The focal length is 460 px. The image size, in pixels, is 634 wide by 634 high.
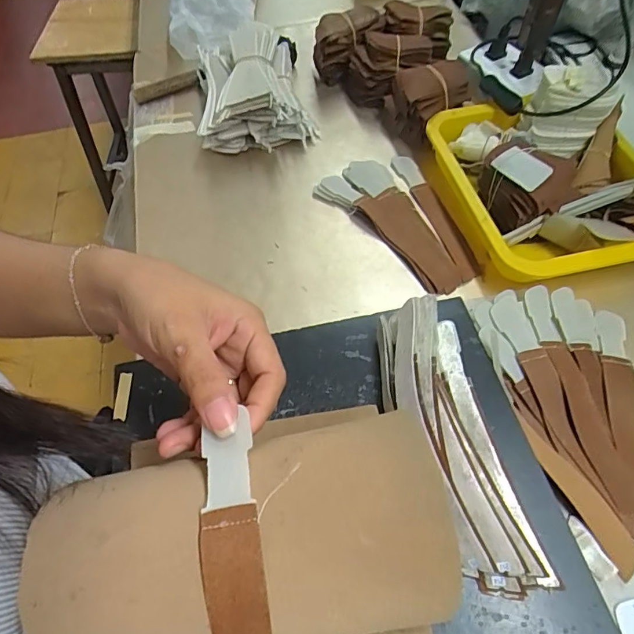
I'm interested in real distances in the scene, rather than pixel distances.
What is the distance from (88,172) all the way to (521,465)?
1.65m

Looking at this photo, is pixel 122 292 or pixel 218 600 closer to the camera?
pixel 218 600

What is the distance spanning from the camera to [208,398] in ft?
0.70

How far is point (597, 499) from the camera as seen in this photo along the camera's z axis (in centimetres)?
34.8

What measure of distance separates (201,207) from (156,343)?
0.35m

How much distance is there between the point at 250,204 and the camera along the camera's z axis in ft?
1.79

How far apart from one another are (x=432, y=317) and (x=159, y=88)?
54.2 centimetres

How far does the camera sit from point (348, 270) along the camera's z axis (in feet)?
1.61

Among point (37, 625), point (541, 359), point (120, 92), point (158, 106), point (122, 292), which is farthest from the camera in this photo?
point (120, 92)

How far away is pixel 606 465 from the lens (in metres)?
0.36

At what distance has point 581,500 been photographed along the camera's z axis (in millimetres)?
347

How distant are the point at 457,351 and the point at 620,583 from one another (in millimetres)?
193

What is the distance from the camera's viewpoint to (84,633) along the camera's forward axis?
178mm

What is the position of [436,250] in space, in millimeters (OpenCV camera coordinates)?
(124, -69, 493)

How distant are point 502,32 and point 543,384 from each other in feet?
1.55

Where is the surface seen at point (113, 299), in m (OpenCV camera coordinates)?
(-0.115, -0.010, 0.256)

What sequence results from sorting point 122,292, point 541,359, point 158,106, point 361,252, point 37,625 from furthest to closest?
1. point 158,106
2. point 361,252
3. point 541,359
4. point 122,292
5. point 37,625

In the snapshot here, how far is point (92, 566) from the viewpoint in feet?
0.60

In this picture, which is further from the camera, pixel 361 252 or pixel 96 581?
pixel 361 252

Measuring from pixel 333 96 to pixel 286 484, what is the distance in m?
0.60

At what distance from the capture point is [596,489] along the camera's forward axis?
352 millimetres

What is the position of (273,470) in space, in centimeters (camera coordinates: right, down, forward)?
(-2.0, 7.0, 20.6)

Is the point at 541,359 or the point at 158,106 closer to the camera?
the point at 541,359
